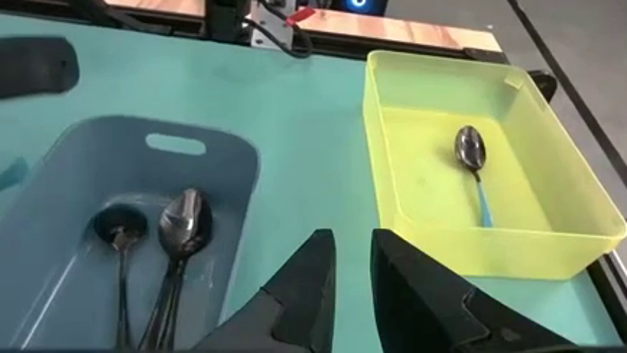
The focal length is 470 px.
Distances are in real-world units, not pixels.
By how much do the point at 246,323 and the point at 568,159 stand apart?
448 mm

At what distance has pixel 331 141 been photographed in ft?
1.632

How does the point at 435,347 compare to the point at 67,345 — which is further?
the point at 67,345

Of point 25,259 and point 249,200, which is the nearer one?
point 25,259

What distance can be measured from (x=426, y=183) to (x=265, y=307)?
1.371ft

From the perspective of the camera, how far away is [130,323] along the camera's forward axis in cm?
32.1

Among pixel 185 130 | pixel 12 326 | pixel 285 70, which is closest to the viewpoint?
pixel 12 326

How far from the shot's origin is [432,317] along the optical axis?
0.070m

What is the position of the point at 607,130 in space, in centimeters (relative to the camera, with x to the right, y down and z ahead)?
(136.3, -21.1, 214.2)

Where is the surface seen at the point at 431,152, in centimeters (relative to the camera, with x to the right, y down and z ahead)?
(12.7, -2.6, 50.5)

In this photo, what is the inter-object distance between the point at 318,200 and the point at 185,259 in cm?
13.3

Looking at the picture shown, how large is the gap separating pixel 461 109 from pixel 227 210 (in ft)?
1.039

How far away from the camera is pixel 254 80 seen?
22.11 inches

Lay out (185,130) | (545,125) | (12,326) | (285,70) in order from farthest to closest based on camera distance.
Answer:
(285,70) → (545,125) → (185,130) → (12,326)

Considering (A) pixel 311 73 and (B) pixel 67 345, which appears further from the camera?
(A) pixel 311 73

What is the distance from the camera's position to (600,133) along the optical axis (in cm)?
212.3

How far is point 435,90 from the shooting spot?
1.787 feet

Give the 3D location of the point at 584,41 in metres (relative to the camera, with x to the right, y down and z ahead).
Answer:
(1.679, -0.837, 2.860)

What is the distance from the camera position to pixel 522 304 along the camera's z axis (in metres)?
0.376

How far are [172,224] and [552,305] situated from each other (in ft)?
1.015

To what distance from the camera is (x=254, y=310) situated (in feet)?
0.223

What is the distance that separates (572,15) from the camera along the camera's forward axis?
316.3cm

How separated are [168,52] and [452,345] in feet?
1.907
